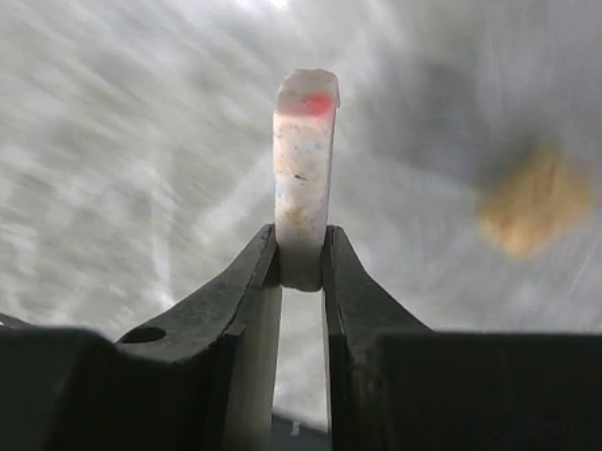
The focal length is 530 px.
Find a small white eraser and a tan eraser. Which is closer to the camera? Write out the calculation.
Small white eraser: at (308, 97), depth ≈ 10.8 cm
Tan eraser: at (544, 195), depth ≈ 16.4 cm
Compare the depths: 10.8 < 16.4
Closer to the camera: small white eraser
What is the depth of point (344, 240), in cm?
12.9
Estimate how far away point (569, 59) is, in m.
0.153
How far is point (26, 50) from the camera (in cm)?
18.6
